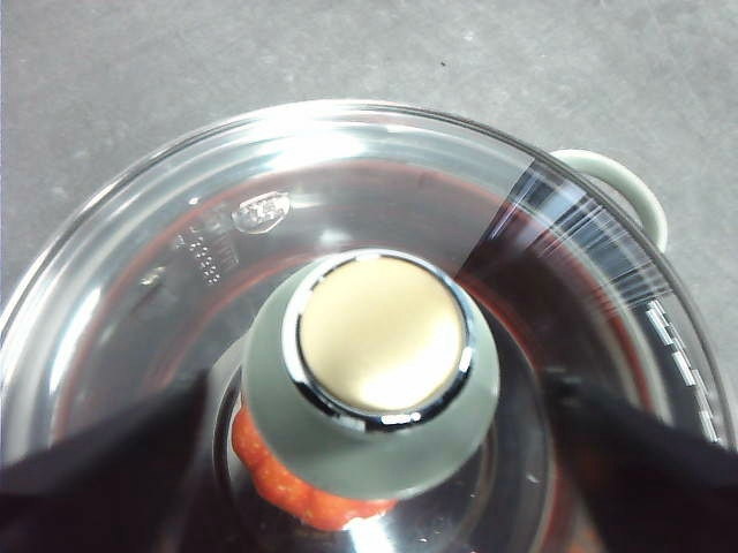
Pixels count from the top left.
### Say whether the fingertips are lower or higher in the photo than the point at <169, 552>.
Higher.

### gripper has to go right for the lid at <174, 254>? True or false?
False.

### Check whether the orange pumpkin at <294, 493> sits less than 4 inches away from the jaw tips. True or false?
True.

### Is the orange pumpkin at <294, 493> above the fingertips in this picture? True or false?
False.

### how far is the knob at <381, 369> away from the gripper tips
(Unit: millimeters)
Roughly 12 millimeters.

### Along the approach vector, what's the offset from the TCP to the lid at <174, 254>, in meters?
Roughly 0.077 meters.

